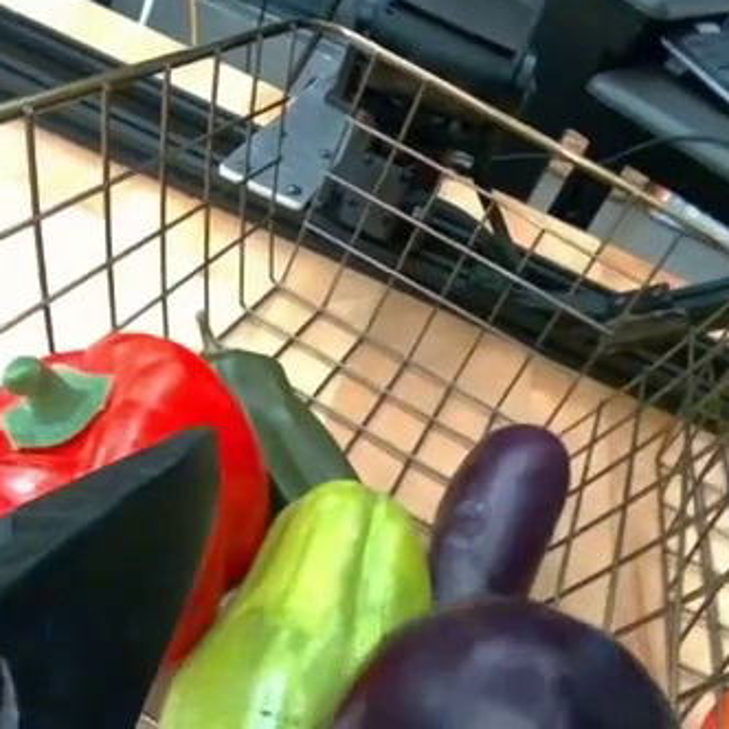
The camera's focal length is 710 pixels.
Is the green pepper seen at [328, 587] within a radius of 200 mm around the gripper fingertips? Yep
